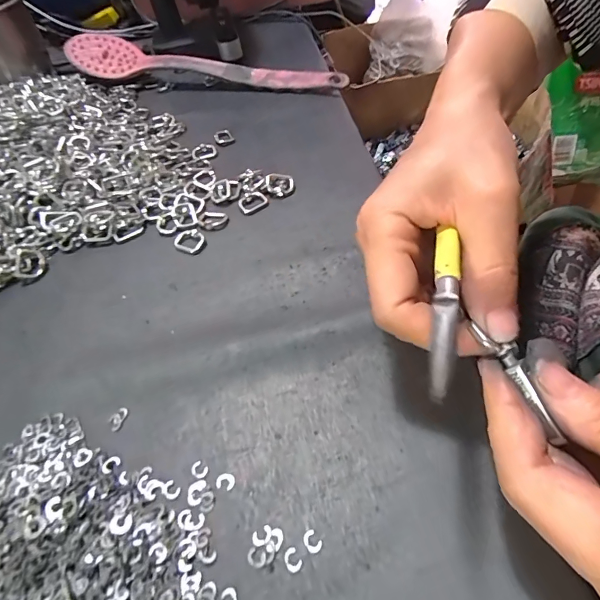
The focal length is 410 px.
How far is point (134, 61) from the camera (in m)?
0.44
